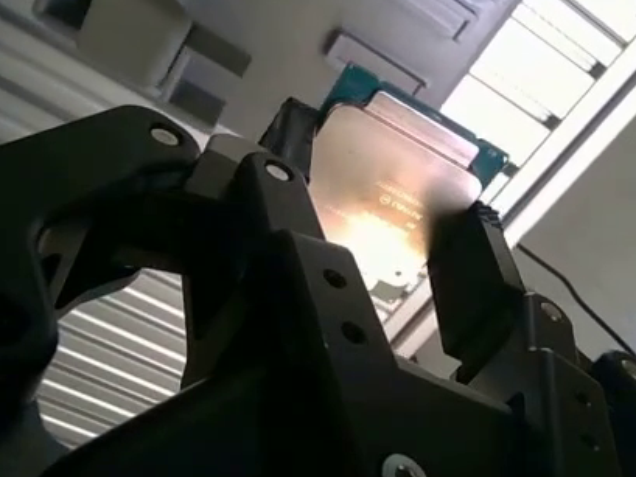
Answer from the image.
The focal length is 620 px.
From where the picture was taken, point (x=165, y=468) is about 0.065 metres away.
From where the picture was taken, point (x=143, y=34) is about 0.202 metres away.
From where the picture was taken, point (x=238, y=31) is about 0.335 metres away.
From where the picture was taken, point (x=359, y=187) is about 0.143 metres away.
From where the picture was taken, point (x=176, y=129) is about 0.111 metres away.
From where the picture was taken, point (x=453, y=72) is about 0.342 metres away.
